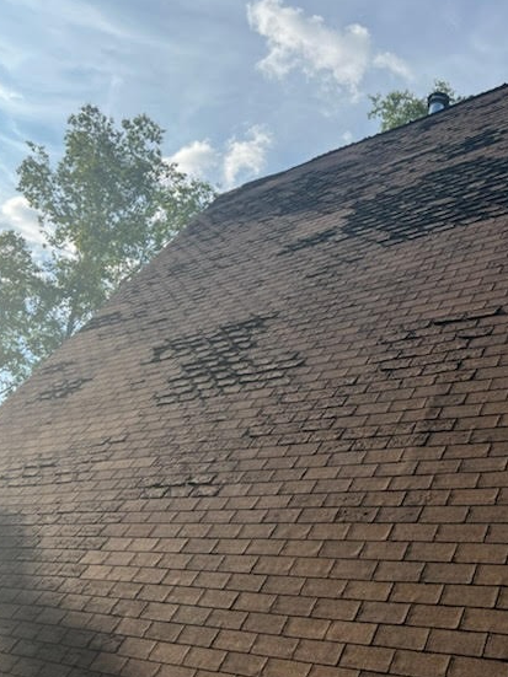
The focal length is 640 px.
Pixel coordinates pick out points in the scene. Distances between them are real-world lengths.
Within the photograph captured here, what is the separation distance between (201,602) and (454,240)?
13.5ft

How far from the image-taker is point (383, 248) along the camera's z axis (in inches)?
273

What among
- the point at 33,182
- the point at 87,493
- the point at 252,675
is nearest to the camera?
the point at 252,675

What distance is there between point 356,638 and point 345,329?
312 centimetres

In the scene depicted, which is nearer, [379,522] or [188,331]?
[379,522]

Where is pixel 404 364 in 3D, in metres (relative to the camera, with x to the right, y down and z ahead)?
(1.16, 0.20, 4.91)

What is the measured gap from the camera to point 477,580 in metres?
3.07

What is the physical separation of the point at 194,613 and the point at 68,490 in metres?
2.42

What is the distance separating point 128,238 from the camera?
32683 millimetres

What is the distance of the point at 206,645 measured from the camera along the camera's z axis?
12.0 feet

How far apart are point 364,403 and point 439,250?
2.20 metres

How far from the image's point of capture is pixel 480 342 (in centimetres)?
464

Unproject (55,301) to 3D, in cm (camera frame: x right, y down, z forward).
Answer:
(-996, -188, 3320)

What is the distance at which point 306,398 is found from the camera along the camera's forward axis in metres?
5.22

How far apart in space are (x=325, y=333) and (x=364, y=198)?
333 cm

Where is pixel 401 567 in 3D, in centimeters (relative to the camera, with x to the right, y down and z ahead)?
(78, 121, 338)

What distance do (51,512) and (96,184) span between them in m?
28.8

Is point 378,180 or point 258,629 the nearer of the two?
point 258,629

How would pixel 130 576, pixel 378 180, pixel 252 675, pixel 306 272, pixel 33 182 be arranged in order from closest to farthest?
1. pixel 252 675
2. pixel 130 576
3. pixel 306 272
4. pixel 378 180
5. pixel 33 182

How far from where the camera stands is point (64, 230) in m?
32.4

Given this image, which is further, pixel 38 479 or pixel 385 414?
pixel 38 479

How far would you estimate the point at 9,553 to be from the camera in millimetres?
5559

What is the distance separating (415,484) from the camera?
382 centimetres
